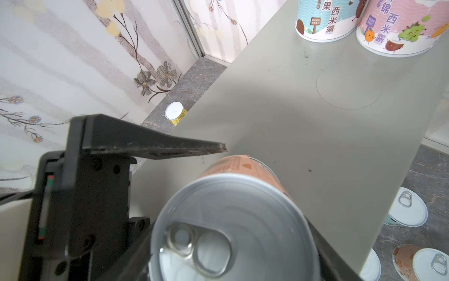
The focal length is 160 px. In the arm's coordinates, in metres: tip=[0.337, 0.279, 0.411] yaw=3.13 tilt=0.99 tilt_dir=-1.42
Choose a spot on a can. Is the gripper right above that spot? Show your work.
Can: pixel (414, 266)
Spot straight below the gripper: (243, 225)
Offset right in the image ~ 0.278 m
Offset up in the image ~ -0.067 m
Image right, in the arm's axes = (cos(yaw), sin(yaw)) = (cos(3.13), sin(3.13)) = (-1.000, 0.012)
Image up, in the arm's axes = (-sin(yaw), cos(yaw)) = (-0.012, -1.000)
Move = offset right * image right + offset up * image up = 0.278 * (-1.000, 0.012) + (-0.067) * (-0.012, -1.000) = (-0.277, 0.070) m
Goal = tip + move = (0.337, 0.279) + (-0.277, 0.070) = (0.060, 0.349) m
Length of the move = sqrt((-0.277)**2 + 0.070**2) = 0.286 m
Lined up (within 0.02 m)? 0.286 >= 0.02, so no
